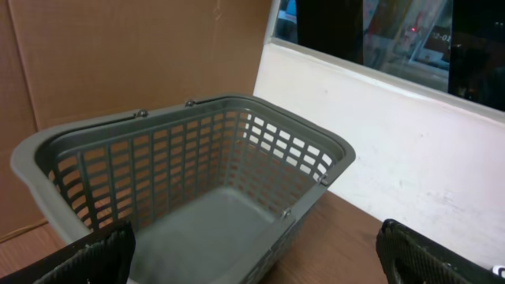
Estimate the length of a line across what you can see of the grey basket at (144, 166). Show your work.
Physical size ~ 32.7 cm
Opposite edges: (30, 188), (326, 188)
Apparent size = 326 - 30 = 296 px
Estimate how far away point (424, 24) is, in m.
0.59
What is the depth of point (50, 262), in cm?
6.2
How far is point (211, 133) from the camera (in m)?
0.56
